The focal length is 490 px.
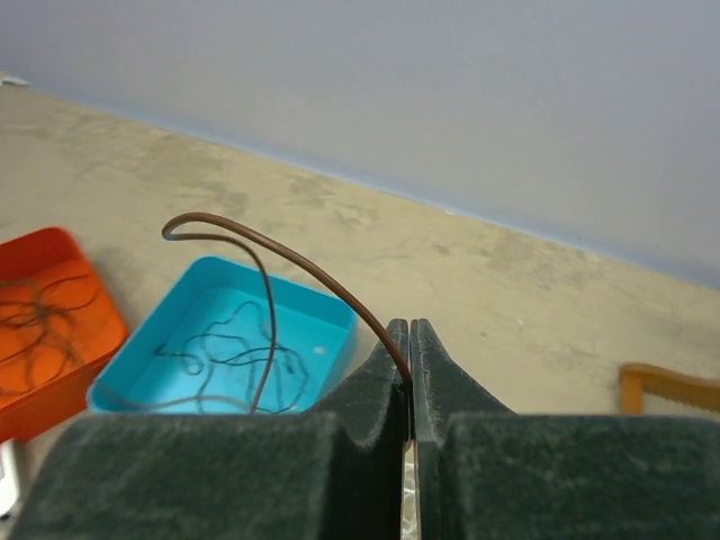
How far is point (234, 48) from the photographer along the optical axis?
619 mm

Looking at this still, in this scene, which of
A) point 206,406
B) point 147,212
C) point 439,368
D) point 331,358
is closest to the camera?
point 439,368

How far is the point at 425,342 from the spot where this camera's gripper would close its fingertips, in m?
0.03

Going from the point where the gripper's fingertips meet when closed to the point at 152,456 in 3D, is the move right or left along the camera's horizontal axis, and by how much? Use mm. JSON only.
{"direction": "left", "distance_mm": 29}

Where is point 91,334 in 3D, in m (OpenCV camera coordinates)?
(-0.275, 0.067, 0.533)

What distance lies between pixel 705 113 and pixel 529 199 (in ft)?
0.71

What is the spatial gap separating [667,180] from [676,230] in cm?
7.9

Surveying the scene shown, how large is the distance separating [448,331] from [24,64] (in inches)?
29.12

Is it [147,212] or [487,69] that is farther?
[147,212]

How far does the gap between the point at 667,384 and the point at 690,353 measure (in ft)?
0.30

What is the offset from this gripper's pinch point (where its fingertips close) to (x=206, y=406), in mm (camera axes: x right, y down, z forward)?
(-161, 114, 337)

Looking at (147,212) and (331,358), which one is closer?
(331,358)

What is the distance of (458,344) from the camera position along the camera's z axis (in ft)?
1.74

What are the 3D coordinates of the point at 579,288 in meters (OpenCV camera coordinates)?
(0.278, 0.024, 0.591)

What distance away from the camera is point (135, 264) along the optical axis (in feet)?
1.95

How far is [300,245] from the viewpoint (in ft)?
2.03

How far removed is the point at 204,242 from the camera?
0.62m

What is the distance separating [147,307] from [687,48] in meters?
0.60

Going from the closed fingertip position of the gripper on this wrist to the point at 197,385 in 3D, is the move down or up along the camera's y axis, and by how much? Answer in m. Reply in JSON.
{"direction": "down", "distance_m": 0.097}

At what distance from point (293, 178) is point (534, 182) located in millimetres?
326

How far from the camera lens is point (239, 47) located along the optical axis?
0.61 meters

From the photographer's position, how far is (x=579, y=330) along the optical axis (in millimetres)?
553

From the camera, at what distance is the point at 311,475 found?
3.2 cm

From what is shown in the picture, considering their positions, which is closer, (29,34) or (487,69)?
(487,69)

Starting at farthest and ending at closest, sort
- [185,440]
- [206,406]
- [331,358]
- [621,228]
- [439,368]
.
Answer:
[621,228] → [331,358] → [206,406] → [439,368] → [185,440]

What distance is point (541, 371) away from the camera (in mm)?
518

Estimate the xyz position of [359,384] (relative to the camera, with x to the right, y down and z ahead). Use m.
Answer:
(0.000, 0.022, 0.093)
